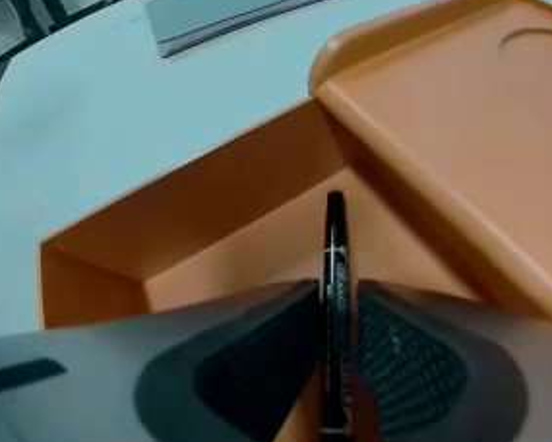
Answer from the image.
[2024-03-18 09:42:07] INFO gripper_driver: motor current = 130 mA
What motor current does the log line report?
The log line reports a motor current of 130 mA.

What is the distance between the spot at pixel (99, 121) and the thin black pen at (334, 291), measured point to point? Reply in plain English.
I'd say 22.2cm.

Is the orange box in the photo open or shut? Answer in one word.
Open

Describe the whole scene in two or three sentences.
A gripper with two dark, textured finger pads holds a black pen with pale lettering above an orange box. The box rests on a pale bluish table, with a raised orange panel to its right. Part of a flat grey object is visible at the top edge.

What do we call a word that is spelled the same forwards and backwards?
A word spelled the same forwards and backwards is called a palindrome.

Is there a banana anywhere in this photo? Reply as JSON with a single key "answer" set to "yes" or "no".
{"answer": "no"}

